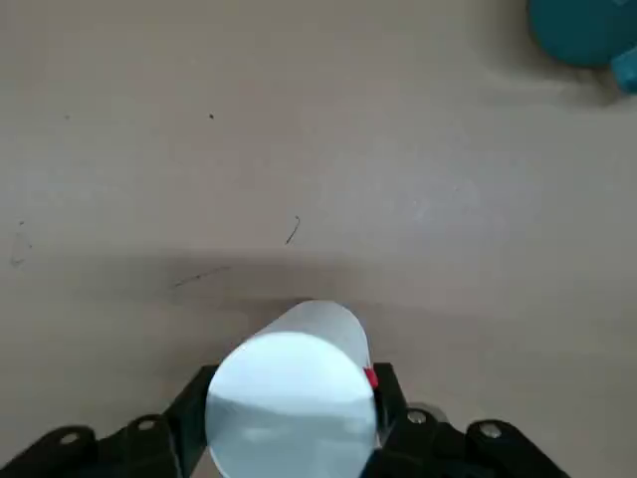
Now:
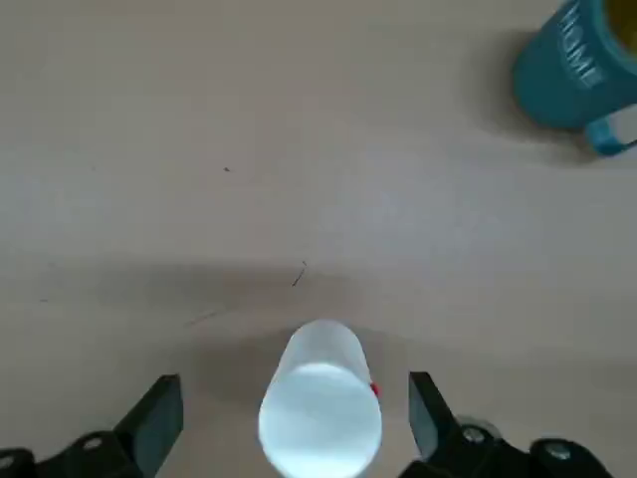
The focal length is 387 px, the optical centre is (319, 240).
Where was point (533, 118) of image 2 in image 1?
[553, 53]
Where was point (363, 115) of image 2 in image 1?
[362, 52]
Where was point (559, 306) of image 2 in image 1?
[578, 264]
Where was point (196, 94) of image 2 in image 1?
[174, 29]
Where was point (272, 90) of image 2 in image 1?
[259, 24]
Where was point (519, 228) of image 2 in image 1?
[534, 178]
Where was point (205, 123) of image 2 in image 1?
[185, 63]
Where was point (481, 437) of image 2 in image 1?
on the gripper
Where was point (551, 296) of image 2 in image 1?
[570, 253]
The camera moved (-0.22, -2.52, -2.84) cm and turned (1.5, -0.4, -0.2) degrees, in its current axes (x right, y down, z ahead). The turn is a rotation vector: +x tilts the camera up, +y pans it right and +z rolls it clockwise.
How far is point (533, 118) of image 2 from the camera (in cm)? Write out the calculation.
Match in image 1: (553, 53)
Lens distortion: small
Corrected for the turn = (553, 53) rotated by (-1.5, 0.4, 0.2) degrees = (554, 65)
Shift in y = 65 - 118 = -53 px
Pixels from centre = 65 - 240 = -175 px
Depth = (focal length × move down - pixels from centre × move ahead) / shift = (387 × (-2.52) - (-175) × (-2.84)) / (-53) = (-975.24 - 497) / (-53) = -1472.24 / (-53) = 27.8 cm
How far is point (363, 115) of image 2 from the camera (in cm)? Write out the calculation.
Match in image 1: (362, 52)
Lens distortion: small
Corrected for the turn = (362, 52) rotated by (-1.5, 0.4, 0.2) degrees = (365, 64)
Shift in y = 64 - 115 = -51 px
Pixels from centre = 64 - 240 = -176 px
Depth = (focal length × move down - pixels from centre × move ahead) / shift = (387 × (-2.52) - (-176) × (-2.84)) / (-51) = (-975.24 - 499.84) / (-51) = -1475.08 / (-51) = 28.9 cm
